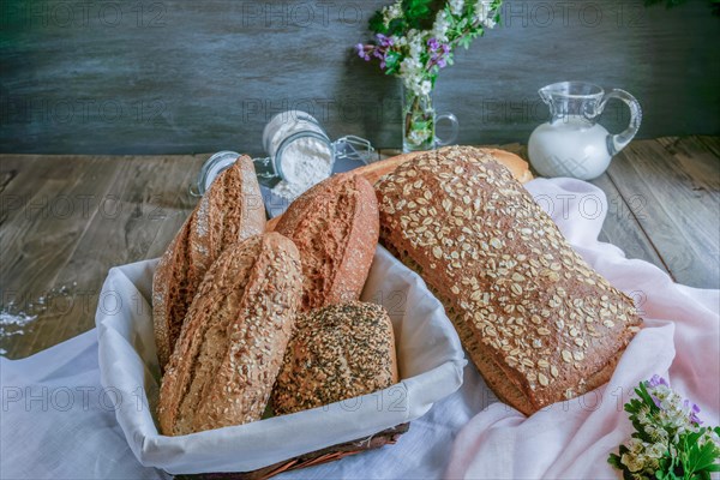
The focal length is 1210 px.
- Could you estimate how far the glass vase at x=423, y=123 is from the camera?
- That's 134.2 cm.
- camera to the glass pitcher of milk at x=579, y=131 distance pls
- 130.5 cm from the camera.
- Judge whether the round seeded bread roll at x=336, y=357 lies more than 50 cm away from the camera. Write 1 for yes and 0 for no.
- 1
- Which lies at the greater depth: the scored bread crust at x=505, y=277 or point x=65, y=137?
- Point x=65, y=137, it's more distant.
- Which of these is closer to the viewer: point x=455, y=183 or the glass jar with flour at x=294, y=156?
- Looks like point x=455, y=183.
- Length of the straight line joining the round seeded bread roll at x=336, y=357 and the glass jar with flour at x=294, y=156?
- About 41.7 cm, straight-line.
